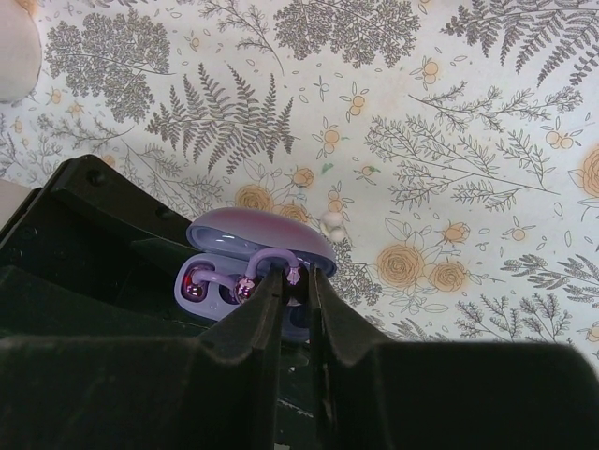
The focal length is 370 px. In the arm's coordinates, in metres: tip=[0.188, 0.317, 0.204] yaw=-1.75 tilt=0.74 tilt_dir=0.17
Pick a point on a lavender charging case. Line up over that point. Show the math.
Lavender charging case: pixel (229, 234)
Spot straight below the gripper: (363, 213)
Gap right in the image ~ -0.025 m
Gap up in the image ~ 0.017 m, after correcting for the viewing angle (in raw pixels, the point is below the landing spot)
Image right, in the arm's axes = (cos(yaw), sin(yaw)) = (cos(-1.75), sin(-1.75)) = (-0.178, -0.984)
Image up, in the arm's axes = (-sin(yaw), cos(yaw)) = (0.984, -0.178)
Move = gap right * image right + gap up * image up = -0.025 * (-0.178, -0.984) + 0.017 * (0.984, -0.178) = (0.021, 0.022) m
Target = tip + move = (0.188, 0.317) + (0.021, 0.022) = (0.209, 0.339) m
Distance to move = sqrt(0.021**2 + 0.022**2) = 0.030 m
Already lined up (within 0.02 m)? 0.030 >= 0.02, so no
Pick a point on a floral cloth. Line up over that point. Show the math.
Floral cloth: pixel (431, 121)
Spot straight below the gripper: (363, 213)
Gap right in the image ~ 0.053 m
Gap up in the image ~ 0.078 m
Image right, in the arm's axes = (cos(yaw), sin(yaw)) = (cos(-1.75), sin(-1.75)) = (-0.178, -0.984)
Image up, in the arm's axes = (-sin(yaw), cos(yaw)) = (0.984, -0.178)
Move = gap right * image right + gap up * image up = 0.053 * (-0.178, -0.984) + 0.078 * (0.984, -0.178) = (0.067, -0.066) m
Target = tip + move = (0.188, 0.317) + (0.067, -0.066) = (0.255, 0.251) m
Distance to move = sqrt(0.067**2 + (-0.066)**2) = 0.094 m
Already lined up (within 0.02 m)? 0.094 >= 0.02, so no
